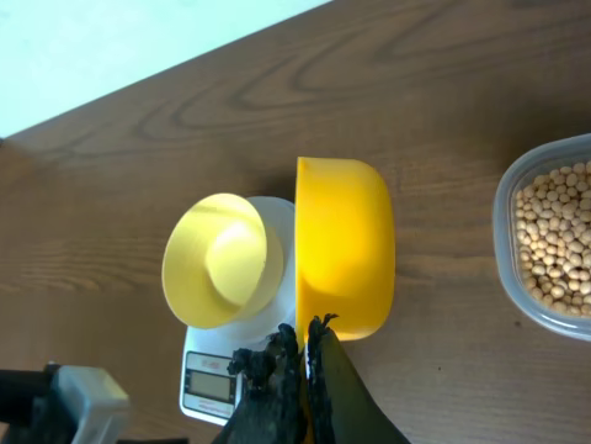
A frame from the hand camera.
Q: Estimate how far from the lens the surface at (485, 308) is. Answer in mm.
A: 302 mm
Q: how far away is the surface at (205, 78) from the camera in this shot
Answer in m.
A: 0.57 m
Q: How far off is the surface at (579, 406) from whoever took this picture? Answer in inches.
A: 10 in
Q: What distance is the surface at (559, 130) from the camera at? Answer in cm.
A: 31 cm
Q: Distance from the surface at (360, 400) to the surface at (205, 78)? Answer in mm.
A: 576 mm
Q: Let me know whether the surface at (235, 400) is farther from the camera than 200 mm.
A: Yes
